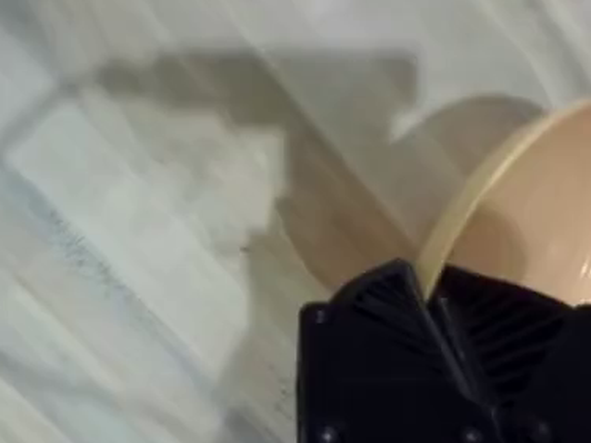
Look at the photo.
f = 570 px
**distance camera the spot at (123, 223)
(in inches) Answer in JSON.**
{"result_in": 12.9}

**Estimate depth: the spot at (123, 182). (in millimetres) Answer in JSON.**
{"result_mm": 324}

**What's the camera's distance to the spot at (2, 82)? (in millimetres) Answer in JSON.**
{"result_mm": 314}

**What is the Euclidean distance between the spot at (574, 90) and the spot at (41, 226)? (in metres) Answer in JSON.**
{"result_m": 0.316}

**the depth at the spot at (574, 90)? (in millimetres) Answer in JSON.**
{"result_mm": 340}

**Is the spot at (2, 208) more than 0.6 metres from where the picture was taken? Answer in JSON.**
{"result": false}

